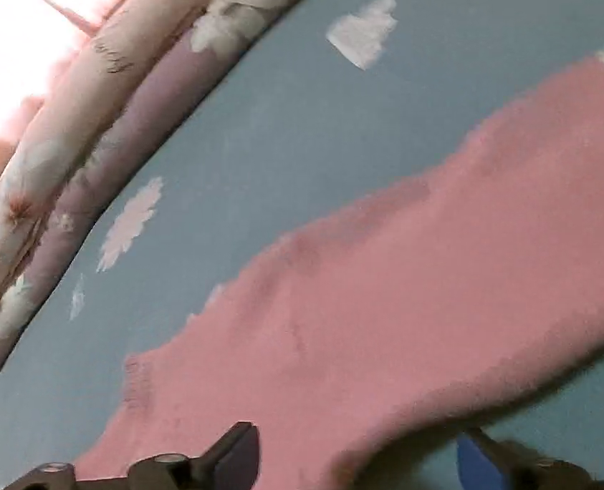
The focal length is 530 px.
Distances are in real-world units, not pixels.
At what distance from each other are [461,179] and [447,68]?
0.348 ft

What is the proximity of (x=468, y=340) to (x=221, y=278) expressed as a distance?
21.8cm

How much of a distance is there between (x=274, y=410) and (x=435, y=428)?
0.080 m

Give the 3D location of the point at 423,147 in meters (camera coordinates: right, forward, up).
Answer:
(0.060, 0.262, 0.050)

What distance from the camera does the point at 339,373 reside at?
0.203 metres

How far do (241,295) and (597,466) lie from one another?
0.679 feet

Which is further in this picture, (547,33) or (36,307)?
(36,307)

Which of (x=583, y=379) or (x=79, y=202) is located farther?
(x=79, y=202)

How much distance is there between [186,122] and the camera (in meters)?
0.738

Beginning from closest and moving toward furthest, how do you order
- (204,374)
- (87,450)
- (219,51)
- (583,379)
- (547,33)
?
(583,379) → (547,33) → (204,374) → (87,450) → (219,51)

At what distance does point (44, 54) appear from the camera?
2.028 meters

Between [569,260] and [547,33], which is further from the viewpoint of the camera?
[547,33]

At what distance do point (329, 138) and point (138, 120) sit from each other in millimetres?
512

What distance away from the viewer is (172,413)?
0.962 feet

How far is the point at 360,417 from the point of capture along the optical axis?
17.8cm

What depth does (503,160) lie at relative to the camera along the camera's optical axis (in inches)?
7.98

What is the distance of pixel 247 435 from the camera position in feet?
0.366

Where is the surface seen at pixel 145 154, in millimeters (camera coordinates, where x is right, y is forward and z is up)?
(-245, 801, 144)

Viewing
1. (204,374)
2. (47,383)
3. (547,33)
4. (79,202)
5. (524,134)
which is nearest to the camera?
(524,134)

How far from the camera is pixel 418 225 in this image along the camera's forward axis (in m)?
0.220

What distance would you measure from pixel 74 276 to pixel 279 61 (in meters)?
0.462

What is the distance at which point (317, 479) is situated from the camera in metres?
0.175

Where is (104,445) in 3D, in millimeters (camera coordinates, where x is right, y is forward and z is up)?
(-150, 355, -143)
